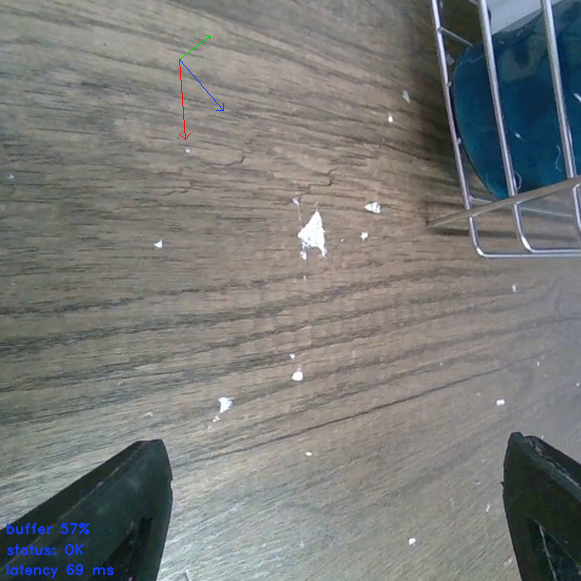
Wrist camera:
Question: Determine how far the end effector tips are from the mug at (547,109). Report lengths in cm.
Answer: 18.9 centimeters

